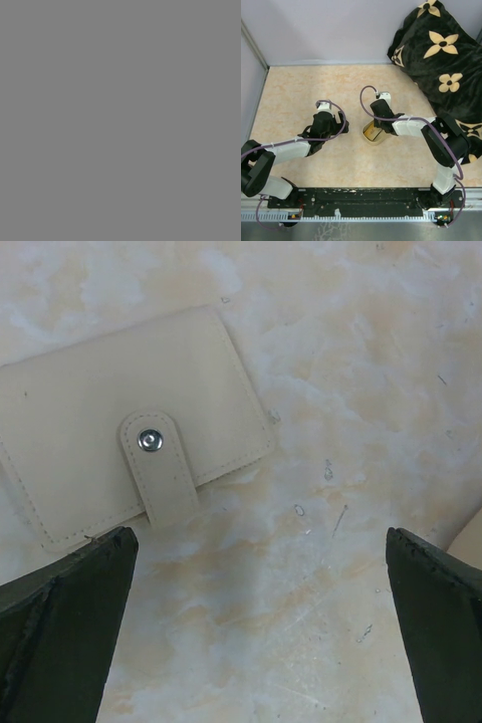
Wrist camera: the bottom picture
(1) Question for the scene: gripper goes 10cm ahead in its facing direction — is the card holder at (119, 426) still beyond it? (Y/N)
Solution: N
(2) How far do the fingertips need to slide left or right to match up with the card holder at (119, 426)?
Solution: Left: 56mm
